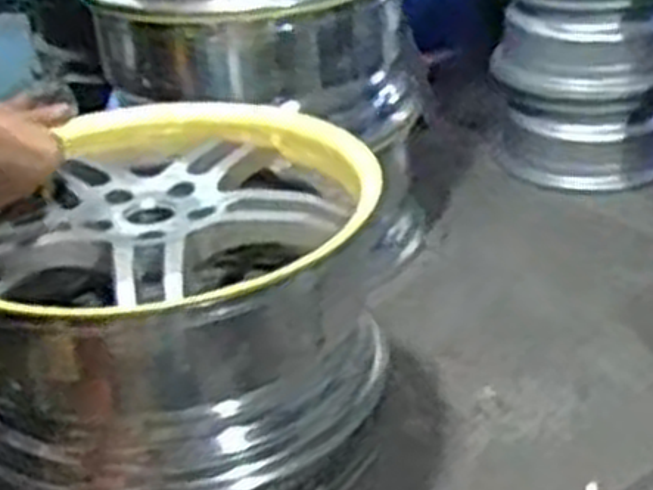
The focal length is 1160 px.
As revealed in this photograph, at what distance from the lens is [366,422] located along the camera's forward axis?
48.61 inches

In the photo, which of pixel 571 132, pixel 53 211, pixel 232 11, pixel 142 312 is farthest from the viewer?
pixel 571 132

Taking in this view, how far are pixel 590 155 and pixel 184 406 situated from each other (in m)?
1.025

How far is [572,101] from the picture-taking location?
1886mm

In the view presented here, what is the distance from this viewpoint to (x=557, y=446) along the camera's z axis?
136.6 centimetres

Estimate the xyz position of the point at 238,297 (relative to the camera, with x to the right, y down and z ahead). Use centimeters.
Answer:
(-8.2, 4.9, 108.3)

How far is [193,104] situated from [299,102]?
151 mm

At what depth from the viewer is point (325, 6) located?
61.84 inches

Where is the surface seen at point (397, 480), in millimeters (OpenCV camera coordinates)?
(83, 276, 1358)

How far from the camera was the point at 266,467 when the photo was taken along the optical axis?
3.789 ft

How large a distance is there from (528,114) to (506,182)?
124 millimetres

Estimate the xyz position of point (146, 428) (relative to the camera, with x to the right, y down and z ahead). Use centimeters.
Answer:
(-17.2, 17.6, 112.0)

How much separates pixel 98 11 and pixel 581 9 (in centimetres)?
79.7

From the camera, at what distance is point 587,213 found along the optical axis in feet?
6.058

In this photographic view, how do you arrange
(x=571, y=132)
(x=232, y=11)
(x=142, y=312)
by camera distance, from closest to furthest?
(x=142, y=312) → (x=232, y=11) → (x=571, y=132)

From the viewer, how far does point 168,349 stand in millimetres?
1077

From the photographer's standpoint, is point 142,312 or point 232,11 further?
point 232,11

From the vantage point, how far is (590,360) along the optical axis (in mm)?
1490

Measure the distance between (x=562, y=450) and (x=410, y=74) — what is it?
0.629 m

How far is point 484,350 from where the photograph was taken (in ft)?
5.047

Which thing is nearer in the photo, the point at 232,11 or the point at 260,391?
the point at 260,391

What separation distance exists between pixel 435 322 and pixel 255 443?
0.522 meters

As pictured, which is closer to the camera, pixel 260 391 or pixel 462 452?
pixel 260 391
